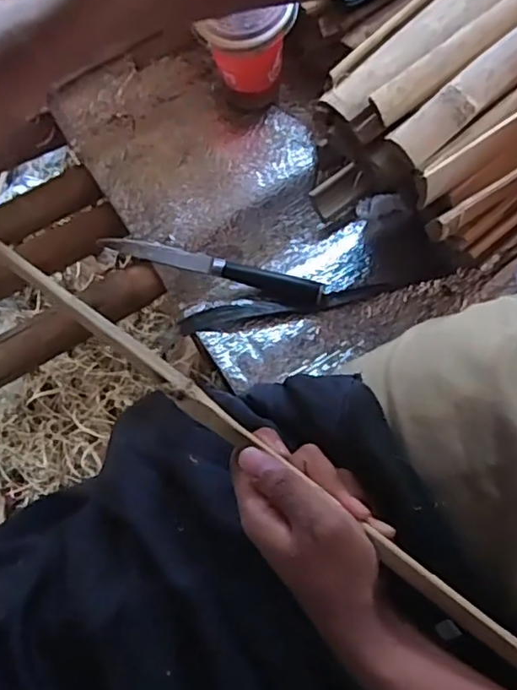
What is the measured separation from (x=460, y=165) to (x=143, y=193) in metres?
0.302

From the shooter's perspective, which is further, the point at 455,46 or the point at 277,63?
the point at 277,63

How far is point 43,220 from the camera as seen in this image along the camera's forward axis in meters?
0.630

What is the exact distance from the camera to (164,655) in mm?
411

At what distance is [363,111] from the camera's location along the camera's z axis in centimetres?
49.5

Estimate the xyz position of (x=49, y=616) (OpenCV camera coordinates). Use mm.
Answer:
(-162, 210, 454)

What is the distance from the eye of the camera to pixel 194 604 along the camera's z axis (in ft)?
1.358

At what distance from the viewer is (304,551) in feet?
1.127

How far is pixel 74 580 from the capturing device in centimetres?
47.0

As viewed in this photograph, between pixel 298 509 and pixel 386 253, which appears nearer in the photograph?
pixel 298 509

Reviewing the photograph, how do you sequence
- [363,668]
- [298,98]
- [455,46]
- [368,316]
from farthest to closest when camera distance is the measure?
[298,98]
[368,316]
[455,46]
[363,668]

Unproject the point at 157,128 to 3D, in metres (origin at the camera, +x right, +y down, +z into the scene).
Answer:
(-0.107, -0.225, 0.656)

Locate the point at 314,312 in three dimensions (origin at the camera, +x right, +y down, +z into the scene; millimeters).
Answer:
(51, -30, 587)

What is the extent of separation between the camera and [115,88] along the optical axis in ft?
2.173

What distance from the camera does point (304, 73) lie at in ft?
2.164

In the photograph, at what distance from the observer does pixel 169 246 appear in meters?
0.613

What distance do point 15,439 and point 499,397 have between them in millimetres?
850

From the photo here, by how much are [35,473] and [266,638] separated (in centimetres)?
72.4

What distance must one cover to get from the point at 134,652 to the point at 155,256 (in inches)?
14.16

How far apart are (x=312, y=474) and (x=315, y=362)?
21.0cm

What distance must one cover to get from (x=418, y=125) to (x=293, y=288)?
6.96 inches

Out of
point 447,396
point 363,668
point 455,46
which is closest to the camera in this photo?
point 363,668

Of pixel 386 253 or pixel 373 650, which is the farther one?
pixel 386 253
